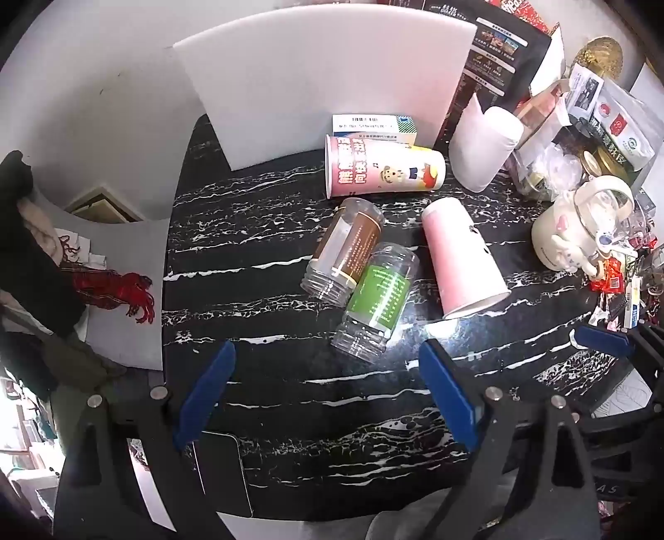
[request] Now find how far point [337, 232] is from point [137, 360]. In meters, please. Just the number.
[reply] 0.741
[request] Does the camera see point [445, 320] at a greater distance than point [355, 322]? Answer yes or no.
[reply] Yes.
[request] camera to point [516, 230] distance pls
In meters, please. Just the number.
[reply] 0.334
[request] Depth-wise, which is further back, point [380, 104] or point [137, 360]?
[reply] point [137, 360]
